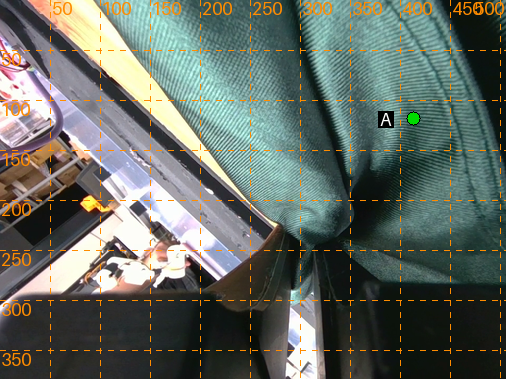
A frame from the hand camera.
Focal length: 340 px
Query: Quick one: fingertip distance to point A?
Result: Approx. 8.8 cm.
